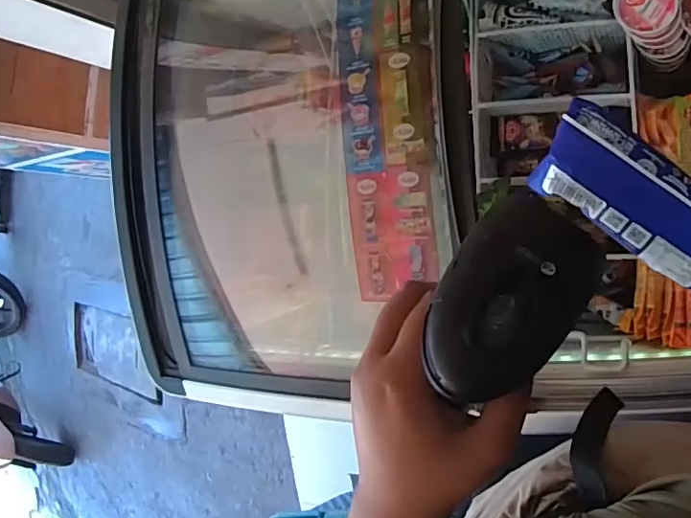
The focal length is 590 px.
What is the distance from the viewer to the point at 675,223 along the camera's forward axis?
0.25 metres

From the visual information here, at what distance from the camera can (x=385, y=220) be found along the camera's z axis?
62.1 cm

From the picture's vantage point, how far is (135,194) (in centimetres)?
82.8

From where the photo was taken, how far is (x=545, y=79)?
2.458 ft

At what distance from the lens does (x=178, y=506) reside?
239.3 cm

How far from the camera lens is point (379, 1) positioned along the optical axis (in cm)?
59.4

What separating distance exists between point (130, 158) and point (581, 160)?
0.71 meters

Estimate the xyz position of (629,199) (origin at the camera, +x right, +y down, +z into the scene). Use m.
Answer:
(0.137, -0.028, 0.263)

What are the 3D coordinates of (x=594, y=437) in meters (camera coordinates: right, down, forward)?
(0.177, 0.138, 0.400)

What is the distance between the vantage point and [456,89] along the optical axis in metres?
0.55

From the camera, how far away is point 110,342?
2.59 m

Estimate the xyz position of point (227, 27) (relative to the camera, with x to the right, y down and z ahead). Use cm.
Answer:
(-21.5, -36.5, 91.1)

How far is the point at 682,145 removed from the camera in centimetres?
57.2
